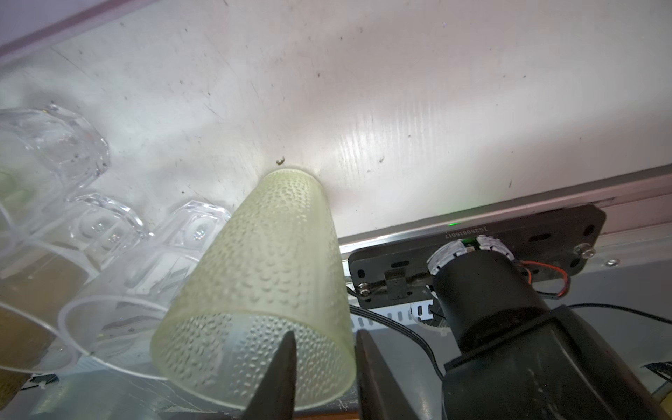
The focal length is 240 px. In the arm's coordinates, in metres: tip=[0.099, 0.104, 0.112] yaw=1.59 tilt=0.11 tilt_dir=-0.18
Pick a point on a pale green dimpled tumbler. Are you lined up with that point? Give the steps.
Pale green dimpled tumbler: at (264, 286)
Where the gripper would land: (330, 198)
Error right in the image ~ -0.021 m
Error up in the image ~ 0.029 m (measured in the arm's xy plane; from this camera angle, the point appears below the landing spot)
Image right, in the arm's axes = (cos(yaw), sin(yaw)) = (cos(1.59), sin(1.59)) = (-0.019, 1.000)
Image up, in the arm's axes = (-sin(yaw), cos(yaw)) = (-1.000, -0.019)
Move = error right * image right + error up * image up = -0.021 * (-0.019, 1.000) + 0.029 * (-1.000, -0.019) = (-0.029, -0.022) m
Target = tip + move = (0.099, 0.104) + (-0.029, -0.022) = (0.070, 0.082) m
Distance to move = sqrt((-0.029)**2 + (-0.022)**2) = 0.036 m
Lined up (within 0.02 m)? 0.036 >= 0.02, so no
